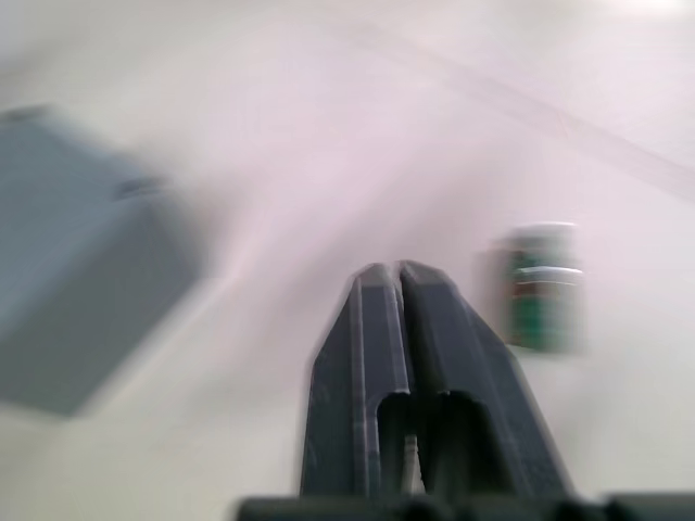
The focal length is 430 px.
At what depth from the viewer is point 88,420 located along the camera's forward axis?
14.4 centimetres

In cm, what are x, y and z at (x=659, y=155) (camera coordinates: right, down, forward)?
(13.9, -4.5, 18.6)

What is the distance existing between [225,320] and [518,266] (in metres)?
0.112

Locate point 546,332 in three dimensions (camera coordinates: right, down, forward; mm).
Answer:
(69, 26, 146)

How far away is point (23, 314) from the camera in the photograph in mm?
111

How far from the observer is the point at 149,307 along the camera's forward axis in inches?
5.99

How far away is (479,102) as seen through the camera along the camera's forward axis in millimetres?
211

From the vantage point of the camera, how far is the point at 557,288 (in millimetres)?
154

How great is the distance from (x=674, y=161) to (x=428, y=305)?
17.8cm

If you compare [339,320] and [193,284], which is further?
[193,284]

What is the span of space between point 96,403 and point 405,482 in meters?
0.130

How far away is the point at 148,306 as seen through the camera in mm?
152

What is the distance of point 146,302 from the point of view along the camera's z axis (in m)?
0.150

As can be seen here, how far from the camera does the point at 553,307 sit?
0.494 feet

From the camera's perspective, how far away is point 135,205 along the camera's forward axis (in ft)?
0.410

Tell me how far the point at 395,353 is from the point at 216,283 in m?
0.117

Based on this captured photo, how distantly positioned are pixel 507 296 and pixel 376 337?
0.101 m

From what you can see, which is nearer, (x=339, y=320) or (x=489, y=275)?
(x=339, y=320)

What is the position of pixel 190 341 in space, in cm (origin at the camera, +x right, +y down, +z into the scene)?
(-5.8, 3.1, 15.6)

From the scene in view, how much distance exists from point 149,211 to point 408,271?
88mm
